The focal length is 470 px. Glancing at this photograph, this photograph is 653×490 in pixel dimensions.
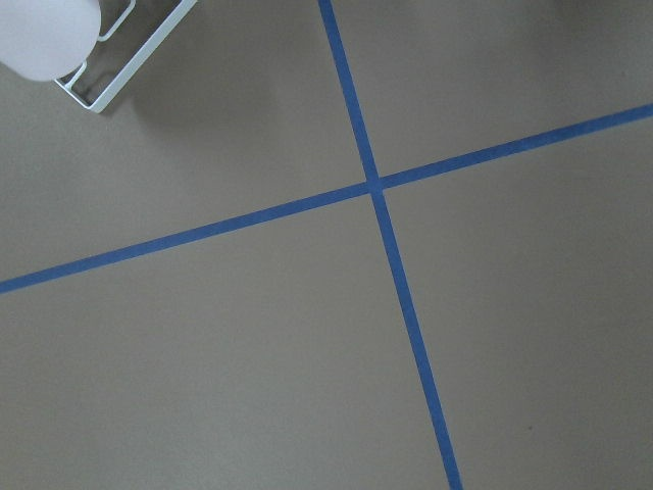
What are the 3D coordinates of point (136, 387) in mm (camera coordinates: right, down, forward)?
(-160, 117, 397)

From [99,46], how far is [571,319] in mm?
438

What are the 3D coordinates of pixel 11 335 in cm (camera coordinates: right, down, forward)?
(-27.0, 7.5, 40.5)

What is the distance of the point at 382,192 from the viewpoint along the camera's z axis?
1.238 feet

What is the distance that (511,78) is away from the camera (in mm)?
367

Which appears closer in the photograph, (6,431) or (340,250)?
(340,250)

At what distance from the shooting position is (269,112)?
1.255 feet

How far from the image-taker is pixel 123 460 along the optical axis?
1.311 ft

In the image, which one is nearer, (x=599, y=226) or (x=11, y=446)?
(x=599, y=226)

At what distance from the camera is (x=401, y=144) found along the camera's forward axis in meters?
0.38

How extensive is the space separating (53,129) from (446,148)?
325 millimetres

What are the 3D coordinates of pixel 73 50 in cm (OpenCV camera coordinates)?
(-16.1, -12.6, 30.1)

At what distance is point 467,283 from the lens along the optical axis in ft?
1.23

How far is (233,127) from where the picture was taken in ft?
1.26

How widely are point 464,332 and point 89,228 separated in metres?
0.32

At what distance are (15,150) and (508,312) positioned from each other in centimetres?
42.8

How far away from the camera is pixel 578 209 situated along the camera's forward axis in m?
0.37

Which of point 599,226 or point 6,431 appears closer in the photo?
point 599,226

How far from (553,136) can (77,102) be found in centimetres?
38.6

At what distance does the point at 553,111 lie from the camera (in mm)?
365

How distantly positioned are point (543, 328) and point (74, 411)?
15.42 inches
